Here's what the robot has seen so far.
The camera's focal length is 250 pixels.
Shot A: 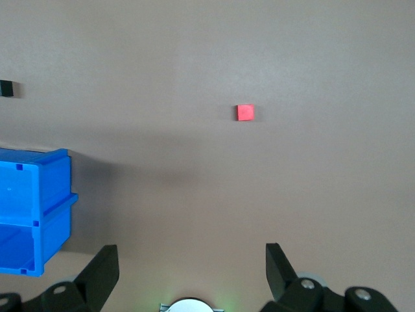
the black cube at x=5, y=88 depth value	57.6 centimeters
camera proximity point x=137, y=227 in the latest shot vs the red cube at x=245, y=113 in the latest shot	the red cube at x=245, y=113 in the latest shot
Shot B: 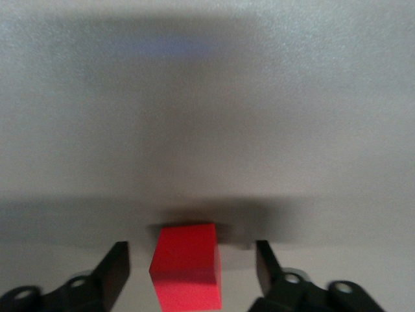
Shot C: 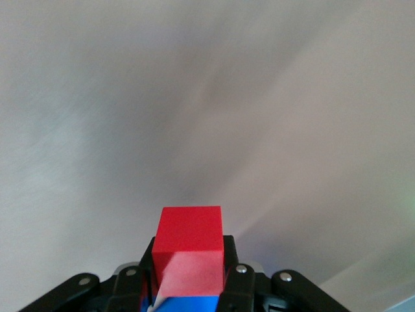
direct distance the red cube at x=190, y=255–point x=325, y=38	19.4 centimeters
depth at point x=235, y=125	23.8 centimeters
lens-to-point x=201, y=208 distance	15.0 centimeters
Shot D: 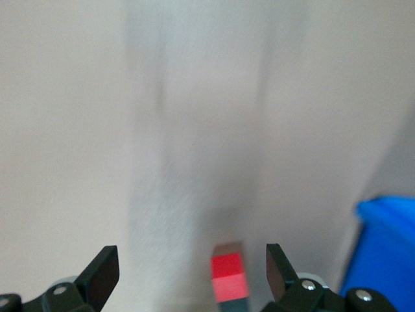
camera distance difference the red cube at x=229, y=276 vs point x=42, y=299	16.5 centimeters
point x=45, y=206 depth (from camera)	26.1 centimeters
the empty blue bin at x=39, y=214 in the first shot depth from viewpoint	50.7 centimeters
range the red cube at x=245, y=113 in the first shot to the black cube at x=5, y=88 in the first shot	55.7 centimeters
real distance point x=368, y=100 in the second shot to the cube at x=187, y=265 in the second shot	11.9 centimeters
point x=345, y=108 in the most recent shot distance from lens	24.8 centimeters
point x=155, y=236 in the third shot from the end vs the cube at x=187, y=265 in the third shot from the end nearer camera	the cube at x=187, y=265 in the third shot from the end
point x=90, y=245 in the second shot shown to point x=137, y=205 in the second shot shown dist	4.7 centimeters
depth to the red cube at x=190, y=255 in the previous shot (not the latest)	12.4 centimeters
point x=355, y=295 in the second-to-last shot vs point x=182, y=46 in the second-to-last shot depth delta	35.6 centimeters
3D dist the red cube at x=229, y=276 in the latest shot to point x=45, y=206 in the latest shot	20.7 centimeters
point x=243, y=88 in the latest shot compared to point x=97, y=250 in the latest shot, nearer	point x=243, y=88 in the latest shot
